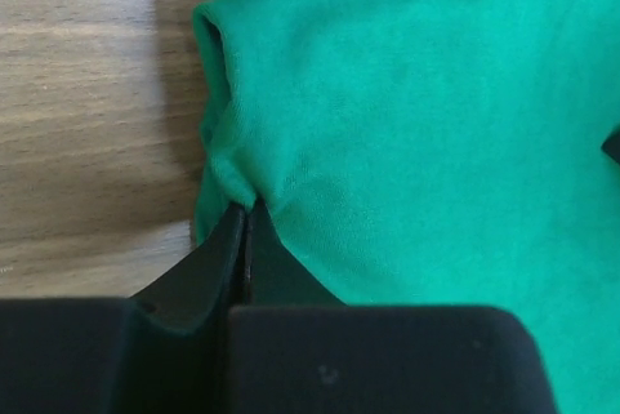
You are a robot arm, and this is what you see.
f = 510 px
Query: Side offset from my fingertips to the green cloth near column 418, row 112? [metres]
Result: 0.057 to the right
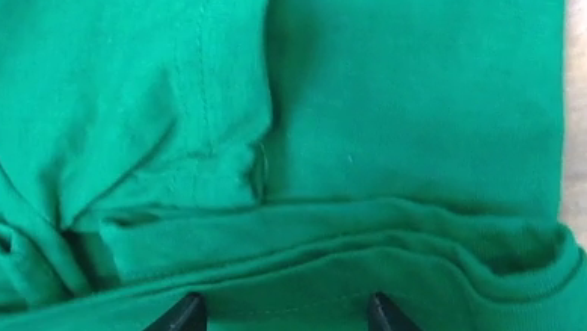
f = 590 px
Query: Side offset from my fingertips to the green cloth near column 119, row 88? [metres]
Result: 0.042 to the left
